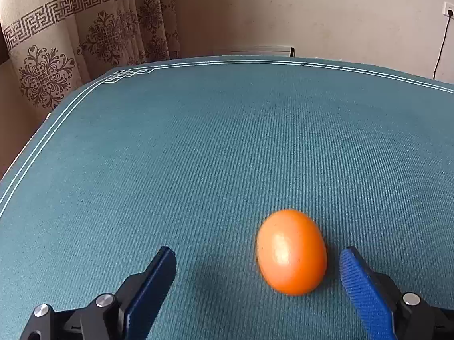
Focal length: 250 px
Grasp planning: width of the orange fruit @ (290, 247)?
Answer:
about 3.3 centimetres
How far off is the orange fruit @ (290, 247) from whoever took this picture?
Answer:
about 10.8 centimetres
